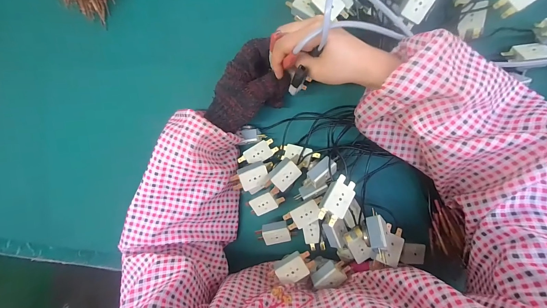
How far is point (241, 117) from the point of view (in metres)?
0.343

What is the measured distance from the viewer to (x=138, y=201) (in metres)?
0.325

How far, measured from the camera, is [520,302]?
20.2 centimetres

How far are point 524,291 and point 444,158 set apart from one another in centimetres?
12.5

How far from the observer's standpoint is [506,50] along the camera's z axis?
0.335 meters

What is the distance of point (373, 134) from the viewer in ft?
1.007

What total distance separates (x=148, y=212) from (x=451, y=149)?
35.8 cm

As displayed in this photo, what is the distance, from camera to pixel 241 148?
1.307 feet

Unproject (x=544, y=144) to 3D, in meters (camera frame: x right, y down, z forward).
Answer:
(0.252, -0.009, 0.239)

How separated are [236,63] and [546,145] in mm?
332

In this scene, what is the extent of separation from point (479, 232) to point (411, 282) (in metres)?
0.087

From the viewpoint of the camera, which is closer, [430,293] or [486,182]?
[430,293]

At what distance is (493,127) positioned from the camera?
27.2 centimetres

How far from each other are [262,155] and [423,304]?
0.250 meters

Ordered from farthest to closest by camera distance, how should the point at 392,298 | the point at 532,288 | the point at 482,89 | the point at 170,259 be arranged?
the point at 170,259 → the point at 392,298 → the point at 482,89 → the point at 532,288

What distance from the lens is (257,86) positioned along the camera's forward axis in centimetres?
33.5

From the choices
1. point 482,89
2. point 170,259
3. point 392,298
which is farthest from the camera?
point 170,259

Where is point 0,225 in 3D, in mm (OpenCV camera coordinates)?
(-501, 132, 473)

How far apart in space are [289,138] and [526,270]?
0.936 ft

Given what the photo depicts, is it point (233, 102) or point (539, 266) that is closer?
point (539, 266)

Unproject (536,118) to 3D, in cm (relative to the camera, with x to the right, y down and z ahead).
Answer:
(25.4, -3.4, 24.8)

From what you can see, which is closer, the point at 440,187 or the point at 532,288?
the point at 532,288

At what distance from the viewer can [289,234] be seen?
1.226ft
